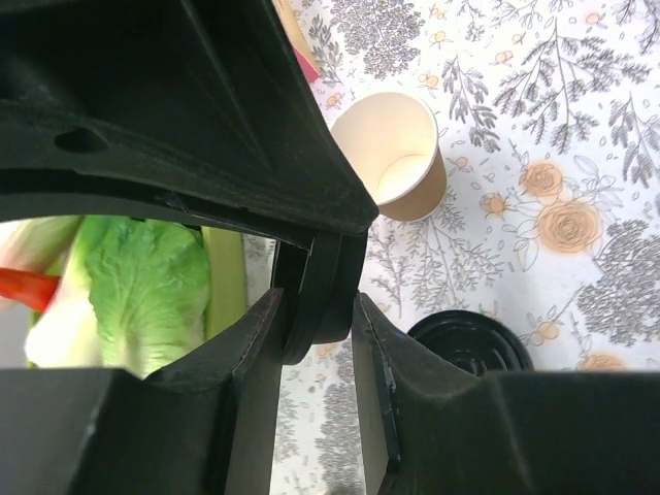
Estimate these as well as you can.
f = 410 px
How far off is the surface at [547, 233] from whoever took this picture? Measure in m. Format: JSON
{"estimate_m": 0.302}
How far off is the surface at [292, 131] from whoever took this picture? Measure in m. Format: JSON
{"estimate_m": 0.114}
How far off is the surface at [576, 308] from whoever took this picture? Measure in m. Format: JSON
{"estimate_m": 0.282}
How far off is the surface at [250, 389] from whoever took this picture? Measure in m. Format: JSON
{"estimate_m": 0.075}
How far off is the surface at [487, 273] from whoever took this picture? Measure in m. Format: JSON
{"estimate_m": 0.316}
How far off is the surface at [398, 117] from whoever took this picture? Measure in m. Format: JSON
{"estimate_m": 0.312}
